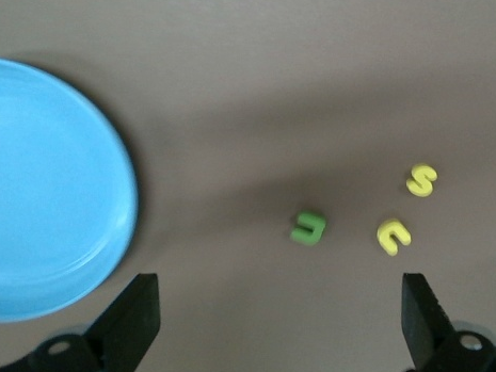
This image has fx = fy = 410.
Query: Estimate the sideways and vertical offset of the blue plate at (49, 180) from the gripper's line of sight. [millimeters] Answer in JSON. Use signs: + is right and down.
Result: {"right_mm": -186, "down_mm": -8}
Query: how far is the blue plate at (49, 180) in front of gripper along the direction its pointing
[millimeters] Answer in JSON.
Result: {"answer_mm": 148}
